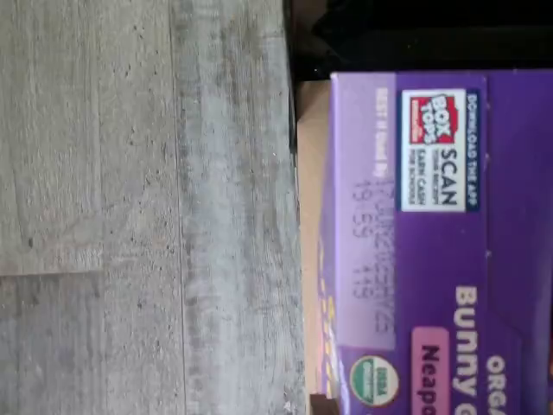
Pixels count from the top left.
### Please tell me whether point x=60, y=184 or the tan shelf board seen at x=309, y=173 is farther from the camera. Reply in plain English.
It's point x=60, y=184.

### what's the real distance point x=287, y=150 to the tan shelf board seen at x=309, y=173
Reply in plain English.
Best guess: 3.1 inches.

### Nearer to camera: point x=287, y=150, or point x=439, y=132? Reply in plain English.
Point x=439, y=132, by the look of it.

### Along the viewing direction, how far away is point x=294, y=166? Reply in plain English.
Point x=294, y=166 sits about 15.2 inches away.

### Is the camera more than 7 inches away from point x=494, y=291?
No.

